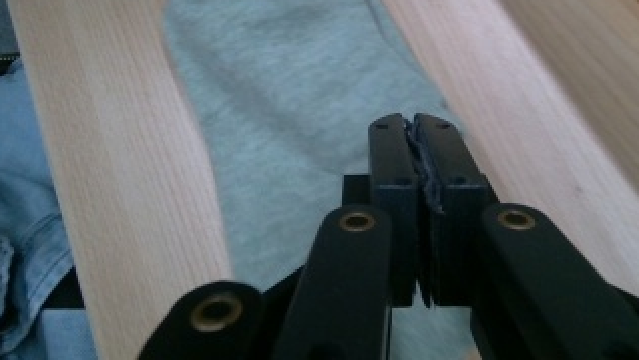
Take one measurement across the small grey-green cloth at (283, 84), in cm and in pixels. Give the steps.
Real span ≈ 7.9 cm
Edge pixels: (205, 136), (389, 16)
Span in the image = √((389 − 205)² + (136 − 16)²) = 220 px
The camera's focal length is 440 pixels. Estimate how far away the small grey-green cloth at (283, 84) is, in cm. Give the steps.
Distance = focal length × real span / span in the image = 440 × 7.9 / 220 = 15.8 cm
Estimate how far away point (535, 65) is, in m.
0.152
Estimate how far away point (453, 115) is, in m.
0.148
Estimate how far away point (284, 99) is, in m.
0.152
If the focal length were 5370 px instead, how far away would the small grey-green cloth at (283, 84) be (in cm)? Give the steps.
Distance = focal length × real span / span in the image = 5370 × 7.9 / 220 = 192.8 cm
